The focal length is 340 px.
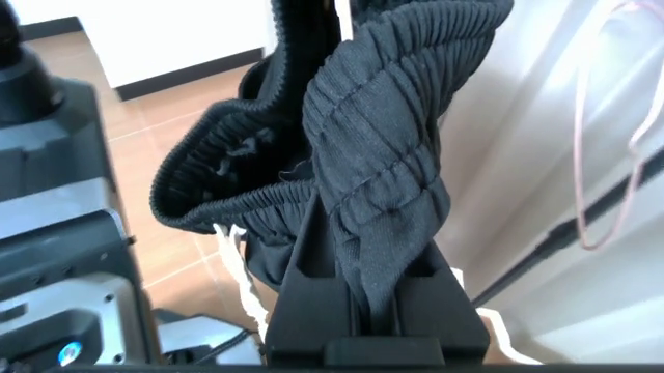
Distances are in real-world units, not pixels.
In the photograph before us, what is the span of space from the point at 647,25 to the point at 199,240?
53.53 inches

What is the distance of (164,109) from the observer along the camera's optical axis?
171.1 cm

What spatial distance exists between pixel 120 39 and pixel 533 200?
1916mm

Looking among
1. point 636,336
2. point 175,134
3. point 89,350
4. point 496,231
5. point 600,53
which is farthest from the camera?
point 175,134

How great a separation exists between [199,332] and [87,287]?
0.63 meters

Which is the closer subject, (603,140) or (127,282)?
(127,282)

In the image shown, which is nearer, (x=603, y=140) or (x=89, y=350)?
(x=89, y=350)

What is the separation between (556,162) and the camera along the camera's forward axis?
0.79m

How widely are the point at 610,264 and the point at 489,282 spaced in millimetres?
440

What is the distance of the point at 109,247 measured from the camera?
0.38 metres

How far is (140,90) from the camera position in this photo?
181.1cm

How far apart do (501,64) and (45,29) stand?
8.028ft

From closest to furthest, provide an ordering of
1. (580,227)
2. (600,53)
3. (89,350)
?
1. (89,350)
2. (580,227)
3. (600,53)

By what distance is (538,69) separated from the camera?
28.99 inches

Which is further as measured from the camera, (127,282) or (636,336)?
(636,336)

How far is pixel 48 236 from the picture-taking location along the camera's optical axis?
14.07 inches

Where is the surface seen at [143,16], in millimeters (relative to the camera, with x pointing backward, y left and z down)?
(-1607, 918, -848)

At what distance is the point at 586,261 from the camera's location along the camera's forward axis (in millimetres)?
815

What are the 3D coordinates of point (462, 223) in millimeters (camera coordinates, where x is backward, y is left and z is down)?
(-1181, -462, 121)

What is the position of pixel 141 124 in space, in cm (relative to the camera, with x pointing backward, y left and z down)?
(-163.0, 93.5, -31.7)

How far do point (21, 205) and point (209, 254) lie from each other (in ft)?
3.09

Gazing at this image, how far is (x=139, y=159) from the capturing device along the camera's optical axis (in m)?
1.50

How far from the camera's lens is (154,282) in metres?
1.18
